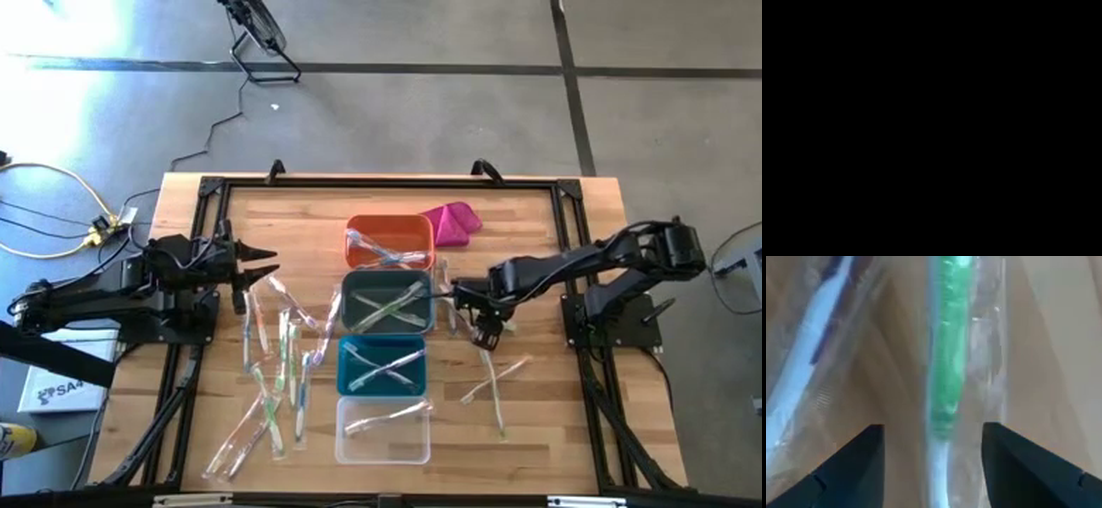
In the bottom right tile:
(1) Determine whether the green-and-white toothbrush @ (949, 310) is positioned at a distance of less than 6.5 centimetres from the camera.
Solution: Nope
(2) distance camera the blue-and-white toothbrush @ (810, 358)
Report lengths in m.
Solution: 0.110
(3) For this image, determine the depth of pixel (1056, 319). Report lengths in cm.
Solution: 11.3
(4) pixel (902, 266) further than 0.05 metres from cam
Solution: Yep
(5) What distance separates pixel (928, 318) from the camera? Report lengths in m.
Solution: 0.106
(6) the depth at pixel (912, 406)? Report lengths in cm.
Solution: 11.8
